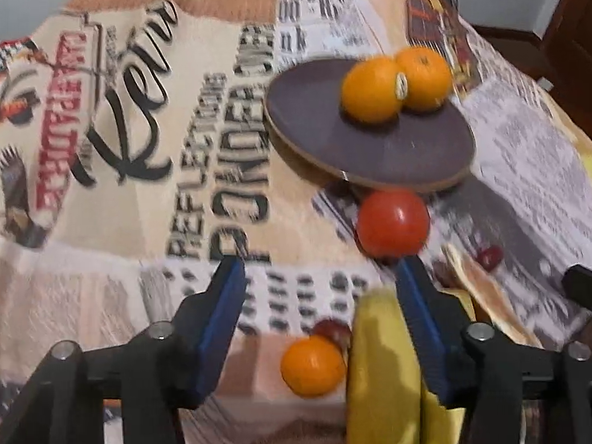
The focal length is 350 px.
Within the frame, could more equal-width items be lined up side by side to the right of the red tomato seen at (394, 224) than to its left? no
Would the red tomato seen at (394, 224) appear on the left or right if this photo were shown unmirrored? right
